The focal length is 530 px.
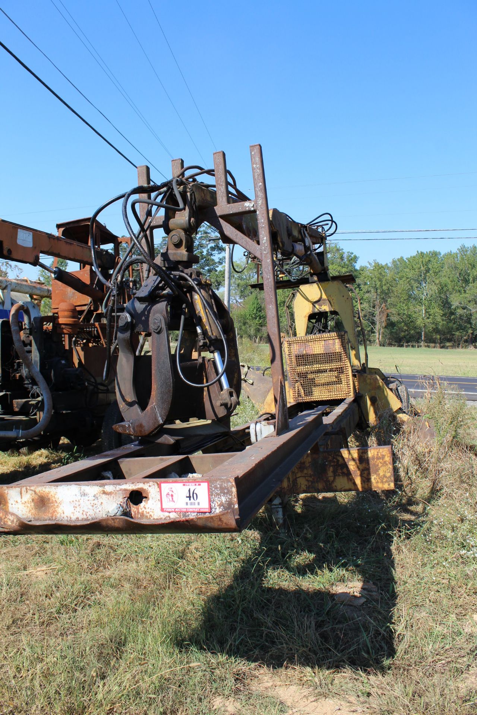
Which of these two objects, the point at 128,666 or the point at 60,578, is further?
the point at 60,578

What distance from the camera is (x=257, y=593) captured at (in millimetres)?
3363

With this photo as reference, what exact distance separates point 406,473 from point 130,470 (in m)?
3.13

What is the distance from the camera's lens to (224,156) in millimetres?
3766

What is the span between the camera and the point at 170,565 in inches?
150

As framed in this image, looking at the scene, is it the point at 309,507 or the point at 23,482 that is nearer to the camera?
the point at 23,482

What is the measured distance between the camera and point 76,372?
6.75 metres

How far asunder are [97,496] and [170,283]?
1.54 metres

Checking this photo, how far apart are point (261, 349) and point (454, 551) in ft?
76.6

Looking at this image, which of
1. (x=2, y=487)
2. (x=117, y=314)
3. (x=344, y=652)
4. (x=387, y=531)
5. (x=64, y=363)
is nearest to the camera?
(x=2, y=487)

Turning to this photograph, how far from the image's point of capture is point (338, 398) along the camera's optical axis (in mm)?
6871

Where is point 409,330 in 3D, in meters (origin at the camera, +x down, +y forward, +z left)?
(-3.51, 67.50, -21.97)

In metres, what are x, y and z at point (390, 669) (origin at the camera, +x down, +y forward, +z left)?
(1.57, 2.65, -0.77)

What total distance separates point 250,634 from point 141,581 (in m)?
0.97

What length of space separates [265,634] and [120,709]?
3.01ft

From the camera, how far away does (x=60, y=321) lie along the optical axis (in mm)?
7641

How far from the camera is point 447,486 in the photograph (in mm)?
4973

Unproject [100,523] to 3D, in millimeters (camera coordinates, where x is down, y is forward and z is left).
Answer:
(689, 2178, 571)

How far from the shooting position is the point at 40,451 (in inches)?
315

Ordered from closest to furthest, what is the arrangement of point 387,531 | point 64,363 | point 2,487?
point 2,487
point 387,531
point 64,363

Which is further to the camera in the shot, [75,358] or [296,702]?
[75,358]

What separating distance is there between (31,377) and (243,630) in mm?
4426

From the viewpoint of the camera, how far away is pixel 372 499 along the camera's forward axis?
16.4 feet
